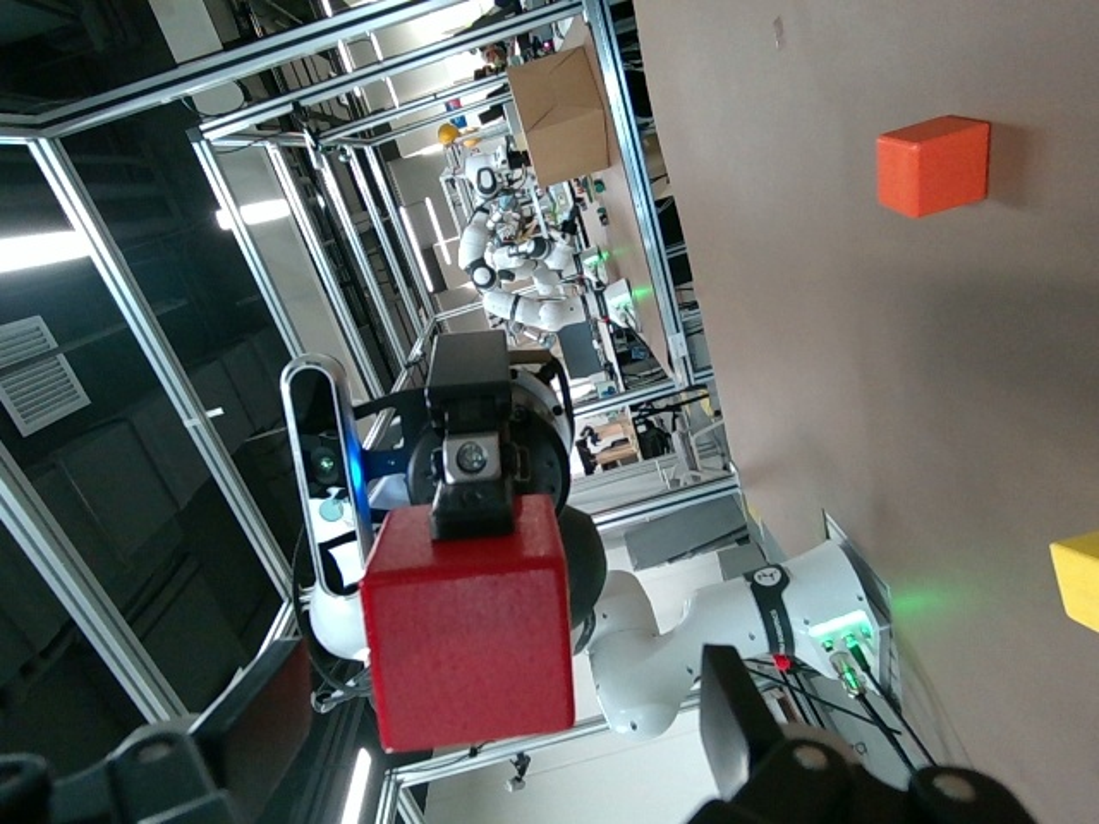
(1) Does `assert z(the orange block at pixel 933,162) <= z(the red block at pixel 467,617)` pass, with z the distance along the camera's optical axis?
Solution: No.
(2) Would moving the gripper rightward in the image take it from the red block at pixel 467,617 toward the orange block at pixel 933,162?
Solution: Yes.
(3) Consider two claims. First: the red block at pixel 467,617 is farther from the lens than the orange block at pixel 933,162. Second: the orange block at pixel 933,162 is farther from the lens than the red block at pixel 467,617. Which one is wrong, the second claim or the first claim?
Solution: The first claim.
(4) Setting something down next to the orange block at pixel 933,162 but not between the red block at pixel 467,617 and the orange block at pixel 933,162, which side of the orange block at pixel 933,162 should it go, left or right?
Solution: Right.
